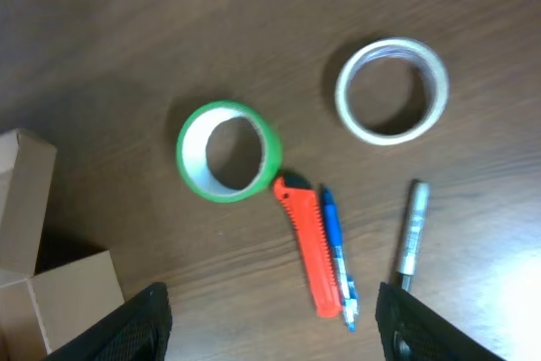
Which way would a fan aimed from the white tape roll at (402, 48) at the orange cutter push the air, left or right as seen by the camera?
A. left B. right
A
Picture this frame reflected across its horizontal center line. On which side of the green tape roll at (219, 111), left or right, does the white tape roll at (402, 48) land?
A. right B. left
A
